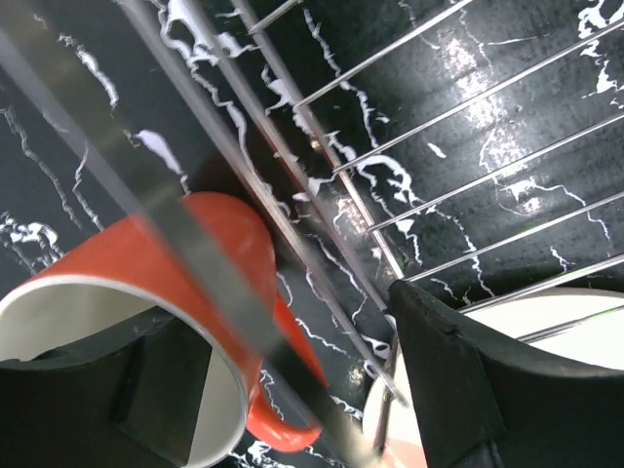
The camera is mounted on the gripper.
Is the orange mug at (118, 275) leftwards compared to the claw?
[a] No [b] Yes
b
